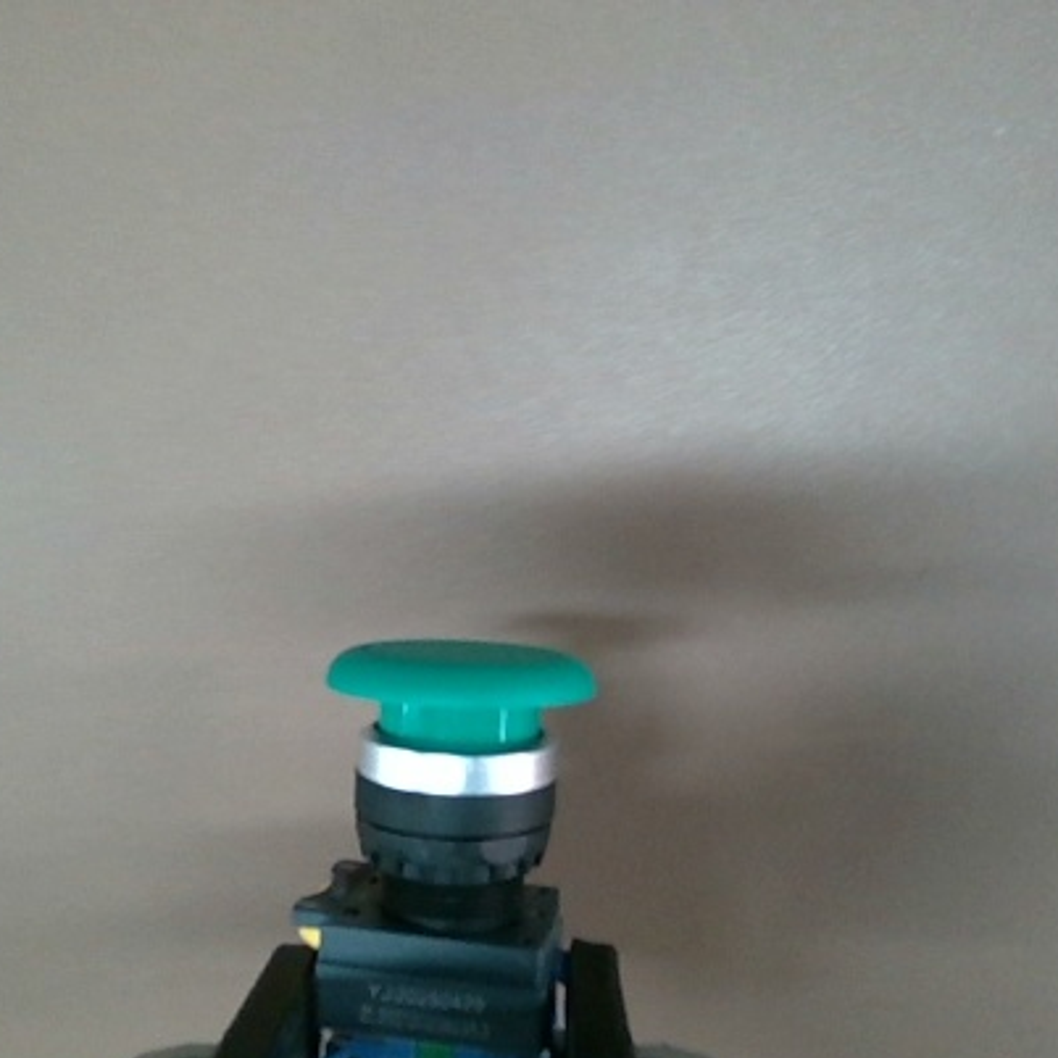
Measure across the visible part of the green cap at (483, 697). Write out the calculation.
True span ~ 3.5 cm
Opposite edges: (351, 697), (590, 697)
Apparent span = 590 - 351 = 239 px
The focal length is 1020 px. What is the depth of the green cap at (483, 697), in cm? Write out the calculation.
Depth = focal length * true span / apparent span = 1020 * 3.5 / 239 = 14.9 cm
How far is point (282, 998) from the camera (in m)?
0.139
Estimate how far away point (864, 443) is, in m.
0.207
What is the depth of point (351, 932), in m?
0.142
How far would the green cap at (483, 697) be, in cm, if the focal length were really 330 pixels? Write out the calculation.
Depth = focal length * true span / apparent span = 330 * 3.5 / 239 = 4.8 cm
